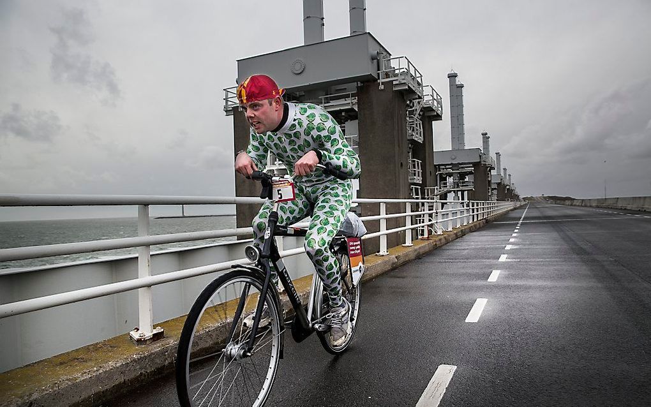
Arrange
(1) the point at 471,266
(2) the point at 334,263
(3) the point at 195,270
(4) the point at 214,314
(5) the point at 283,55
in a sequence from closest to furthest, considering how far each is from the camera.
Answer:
(4) the point at 214,314
(2) the point at 334,263
(3) the point at 195,270
(1) the point at 471,266
(5) the point at 283,55

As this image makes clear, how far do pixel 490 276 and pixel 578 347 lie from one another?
3654mm

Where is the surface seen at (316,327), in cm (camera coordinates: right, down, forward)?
(-7, 87, 330)

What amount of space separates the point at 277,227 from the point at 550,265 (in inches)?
274

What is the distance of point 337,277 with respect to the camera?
132 inches

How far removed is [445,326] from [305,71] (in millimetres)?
27626

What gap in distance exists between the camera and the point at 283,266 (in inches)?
116

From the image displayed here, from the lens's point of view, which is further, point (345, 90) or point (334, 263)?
point (345, 90)

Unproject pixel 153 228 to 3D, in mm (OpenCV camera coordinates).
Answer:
(-1510, 221, 4117)

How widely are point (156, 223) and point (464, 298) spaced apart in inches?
147

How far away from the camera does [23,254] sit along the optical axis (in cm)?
257

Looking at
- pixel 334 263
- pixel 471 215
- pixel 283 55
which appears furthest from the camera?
pixel 283 55

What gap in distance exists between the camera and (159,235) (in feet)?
11.5

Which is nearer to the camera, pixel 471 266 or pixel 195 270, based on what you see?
pixel 195 270

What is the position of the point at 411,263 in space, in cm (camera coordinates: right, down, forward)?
(171, 119, 937)

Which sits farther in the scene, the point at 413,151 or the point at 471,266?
the point at 413,151

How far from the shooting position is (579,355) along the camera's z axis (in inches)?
141

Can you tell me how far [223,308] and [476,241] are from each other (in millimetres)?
12575

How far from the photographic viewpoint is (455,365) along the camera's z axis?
346cm

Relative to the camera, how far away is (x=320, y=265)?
318cm

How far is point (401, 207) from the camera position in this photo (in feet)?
96.0

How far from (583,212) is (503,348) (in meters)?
40.2

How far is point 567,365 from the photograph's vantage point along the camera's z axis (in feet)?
11.0
